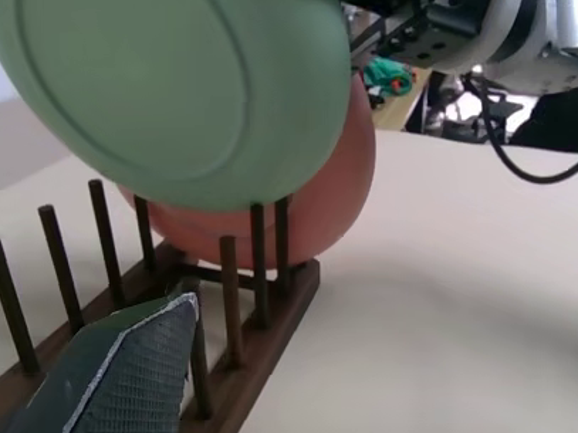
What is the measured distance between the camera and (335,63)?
0.237 metres

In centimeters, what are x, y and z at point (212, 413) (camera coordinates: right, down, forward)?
(-3.7, 9.7, 27.1)

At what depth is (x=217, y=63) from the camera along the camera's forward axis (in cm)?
23.2

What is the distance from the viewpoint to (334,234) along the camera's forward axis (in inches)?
14.51

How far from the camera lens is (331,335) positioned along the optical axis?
1.134 feet

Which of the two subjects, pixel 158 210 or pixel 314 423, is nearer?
pixel 314 423

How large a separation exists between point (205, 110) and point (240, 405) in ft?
0.479

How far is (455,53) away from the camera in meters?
0.268

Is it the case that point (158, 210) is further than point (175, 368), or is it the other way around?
point (158, 210)

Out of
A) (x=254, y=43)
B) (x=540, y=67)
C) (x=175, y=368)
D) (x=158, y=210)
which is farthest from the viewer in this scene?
(x=158, y=210)

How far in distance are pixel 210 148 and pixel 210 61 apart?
0.041 metres

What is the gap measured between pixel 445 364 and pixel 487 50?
17.5 centimetres

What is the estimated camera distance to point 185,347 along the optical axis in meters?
0.098

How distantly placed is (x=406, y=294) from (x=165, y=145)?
20.3cm

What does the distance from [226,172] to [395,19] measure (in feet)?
0.340

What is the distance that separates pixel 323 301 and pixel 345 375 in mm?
76

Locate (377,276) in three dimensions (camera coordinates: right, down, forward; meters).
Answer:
(0.065, 0.044, 0.406)

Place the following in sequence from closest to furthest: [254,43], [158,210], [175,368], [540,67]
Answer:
[175,368] < [254,43] < [540,67] < [158,210]

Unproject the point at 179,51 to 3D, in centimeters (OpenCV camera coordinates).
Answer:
(-4.3, -6.6, 23.5)

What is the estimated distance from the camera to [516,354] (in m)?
0.324

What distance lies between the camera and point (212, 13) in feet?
0.727

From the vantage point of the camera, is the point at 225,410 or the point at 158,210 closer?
the point at 225,410

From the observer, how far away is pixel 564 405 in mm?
284
